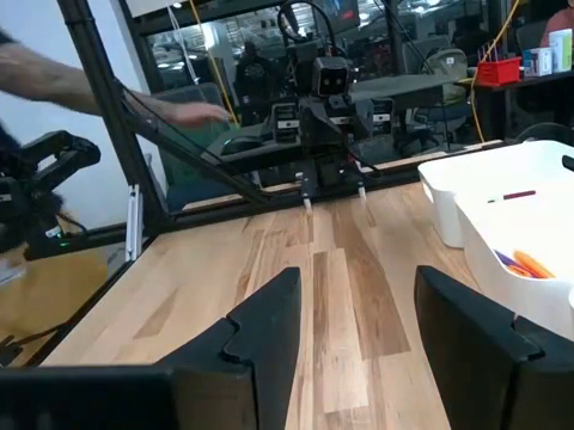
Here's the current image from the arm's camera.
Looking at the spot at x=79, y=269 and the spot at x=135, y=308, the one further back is the spot at x=79, y=269.
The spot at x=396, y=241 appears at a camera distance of 52.1 cm.
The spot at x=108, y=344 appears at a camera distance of 46.1 cm.
